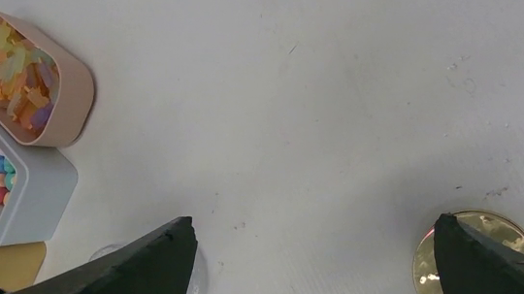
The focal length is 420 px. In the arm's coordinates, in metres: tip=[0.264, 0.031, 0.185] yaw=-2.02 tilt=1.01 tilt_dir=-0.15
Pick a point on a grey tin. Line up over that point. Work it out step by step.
Grey tin: pixel (36, 201)
Going straight down, the gripper lands at: (415, 212)
Gap right in the picture ≈ -0.386 m
Gap up in the picture ≈ 0.007 m
Picture right, in the arm's axes = (cos(yaw), sin(yaw)) = (cos(-2.02), sin(-2.02)) = (-0.434, -0.901)
Picture up, in the arm's axes = (-sin(yaw), cos(yaw)) = (0.901, -0.434)
Move = gap right · picture right + gap up · picture up = -0.386 · (-0.434, -0.901) + 0.007 · (0.901, -0.434) = (0.174, 0.345) m
New position = tip + move = (0.264, 0.031) + (0.174, 0.345) = (0.438, 0.376) m
Length of the move = √(0.174² + 0.345²) = 0.386 m
Lined up before moving (within 0.02 m)? 0.386 ≥ 0.02, so no
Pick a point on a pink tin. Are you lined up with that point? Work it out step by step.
Pink tin: pixel (75, 103)
Going straight down, the gripper lands at: (415, 212)
Gap right in the picture ≈ -0.343 m
Gap up in the picture ≈ 0.109 m
Picture right, in the arm's axes = (cos(yaw), sin(yaw)) = (cos(-2.02), sin(-2.02)) = (-0.434, -0.901)
Picture up, in the arm's axes = (-sin(yaw), cos(yaw)) = (0.901, -0.434)
Move = gap right · picture right + gap up · picture up = -0.343 · (-0.434, -0.901) + 0.109 · (0.901, -0.434) = (0.247, 0.262) m
New position = tip + move = (0.264, 0.031) + (0.247, 0.262) = (0.511, 0.293) m
Length of the move = √(0.247² + 0.262²) = 0.360 m
Lined up (within 0.02 m)? 0.360 ≥ 0.02, so no
